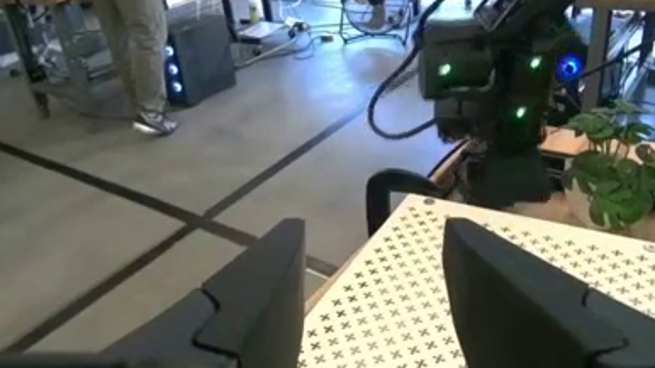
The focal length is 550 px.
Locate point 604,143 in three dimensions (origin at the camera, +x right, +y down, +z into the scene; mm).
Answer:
(310, -46, 610)

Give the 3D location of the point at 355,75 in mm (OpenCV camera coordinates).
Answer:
(192, -752, 3765)

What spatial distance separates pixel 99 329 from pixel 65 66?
85.69 inches

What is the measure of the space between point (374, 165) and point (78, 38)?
201.2 cm

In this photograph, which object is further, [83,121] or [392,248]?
[83,121]

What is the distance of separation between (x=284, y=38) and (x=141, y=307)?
305.6 centimetres

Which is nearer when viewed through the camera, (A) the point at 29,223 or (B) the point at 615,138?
(B) the point at 615,138

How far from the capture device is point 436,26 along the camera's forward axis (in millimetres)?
514

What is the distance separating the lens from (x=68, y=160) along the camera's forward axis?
3016 millimetres

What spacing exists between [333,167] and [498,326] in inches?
101.09

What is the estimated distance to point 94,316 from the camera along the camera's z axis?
1.883 metres

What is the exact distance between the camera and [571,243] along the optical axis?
16.33 inches

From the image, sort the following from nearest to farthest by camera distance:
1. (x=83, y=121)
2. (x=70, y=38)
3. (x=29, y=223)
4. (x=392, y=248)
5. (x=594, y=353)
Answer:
(x=594, y=353) < (x=392, y=248) < (x=29, y=223) < (x=70, y=38) < (x=83, y=121)

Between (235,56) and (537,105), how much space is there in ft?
12.992

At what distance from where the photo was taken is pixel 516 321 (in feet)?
0.249

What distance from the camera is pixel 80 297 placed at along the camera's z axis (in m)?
1.972

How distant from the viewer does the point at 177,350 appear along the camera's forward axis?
6.0 centimetres

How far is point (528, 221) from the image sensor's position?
0.440 m

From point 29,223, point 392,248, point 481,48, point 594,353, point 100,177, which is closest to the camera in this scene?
point 594,353

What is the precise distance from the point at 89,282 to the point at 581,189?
1896 millimetres

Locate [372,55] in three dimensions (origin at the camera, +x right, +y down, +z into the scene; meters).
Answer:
(0.339, -0.978, 4.116)

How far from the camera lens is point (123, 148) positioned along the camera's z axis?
3083 mm

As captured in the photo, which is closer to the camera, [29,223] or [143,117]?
[29,223]
